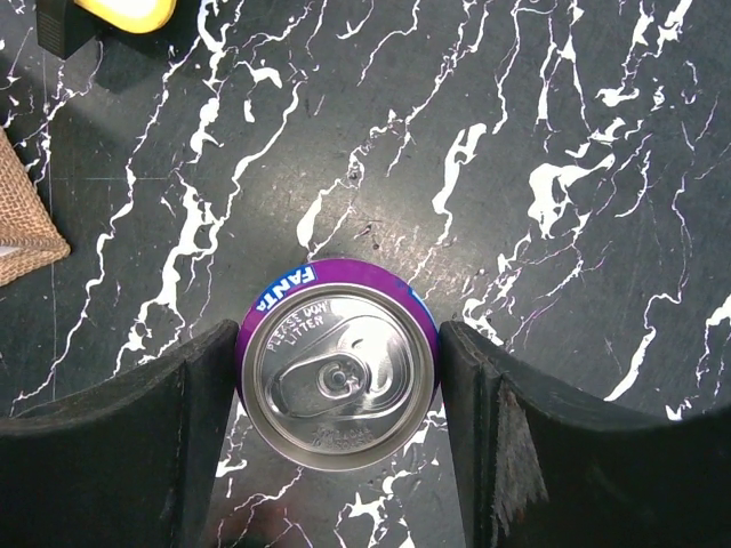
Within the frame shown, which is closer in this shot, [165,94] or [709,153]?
[165,94]

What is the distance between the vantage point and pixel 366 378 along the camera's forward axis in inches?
4.98

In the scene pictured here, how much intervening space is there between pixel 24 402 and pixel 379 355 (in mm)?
213

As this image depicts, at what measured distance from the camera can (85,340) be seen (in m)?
0.230

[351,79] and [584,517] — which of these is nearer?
[584,517]

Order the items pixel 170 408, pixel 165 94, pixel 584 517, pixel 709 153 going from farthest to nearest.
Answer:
1. pixel 709 153
2. pixel 165 94
3. pixel 170 408
4. pixel 584 517

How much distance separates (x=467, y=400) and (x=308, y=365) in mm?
44

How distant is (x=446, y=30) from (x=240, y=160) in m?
0.126

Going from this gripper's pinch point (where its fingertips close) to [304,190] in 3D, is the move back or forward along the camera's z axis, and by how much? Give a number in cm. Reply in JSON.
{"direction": "forward", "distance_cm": 8.3}

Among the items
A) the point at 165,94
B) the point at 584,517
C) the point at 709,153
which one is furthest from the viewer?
the point at 709,153

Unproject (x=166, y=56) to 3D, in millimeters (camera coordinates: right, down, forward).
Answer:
(-100, -111, 223)

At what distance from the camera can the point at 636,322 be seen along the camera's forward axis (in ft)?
0.822

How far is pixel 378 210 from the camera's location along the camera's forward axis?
0.236 metres

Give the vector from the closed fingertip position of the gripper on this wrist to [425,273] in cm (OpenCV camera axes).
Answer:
(4.0, -1.9, 9.1)

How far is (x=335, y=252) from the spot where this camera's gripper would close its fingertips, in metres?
0.092

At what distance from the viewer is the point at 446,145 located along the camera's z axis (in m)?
0.236

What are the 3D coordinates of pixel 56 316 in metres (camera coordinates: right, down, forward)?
(-0.159, 0.020, 0.228)

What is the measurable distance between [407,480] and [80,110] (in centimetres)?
25.8

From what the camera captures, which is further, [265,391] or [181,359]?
[265,391]

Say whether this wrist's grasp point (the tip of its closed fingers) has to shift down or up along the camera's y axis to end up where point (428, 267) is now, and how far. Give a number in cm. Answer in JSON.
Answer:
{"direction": "up", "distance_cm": 2.2}

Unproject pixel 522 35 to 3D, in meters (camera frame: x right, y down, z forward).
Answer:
(0.082, -0.128, 0.235)

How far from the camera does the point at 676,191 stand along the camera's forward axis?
247 millimetres

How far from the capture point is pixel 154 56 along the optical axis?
0.223 m

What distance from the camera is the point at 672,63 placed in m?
0.241

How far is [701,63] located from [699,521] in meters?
0.287

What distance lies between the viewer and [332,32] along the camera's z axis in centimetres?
22.8
